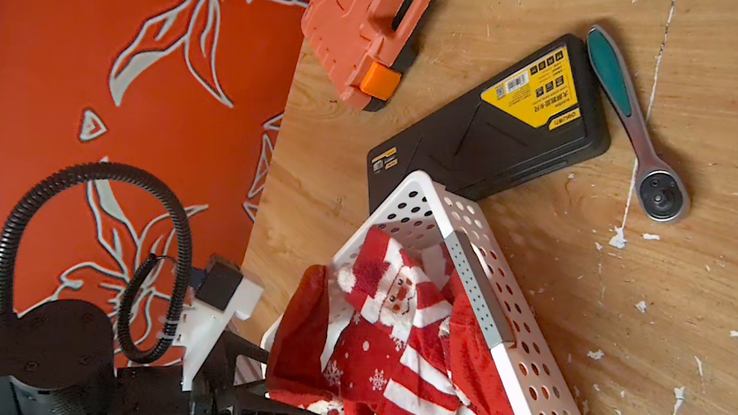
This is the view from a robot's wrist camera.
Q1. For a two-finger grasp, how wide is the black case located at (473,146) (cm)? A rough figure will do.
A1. 9 cm

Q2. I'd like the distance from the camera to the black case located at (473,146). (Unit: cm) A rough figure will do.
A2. 41 cm

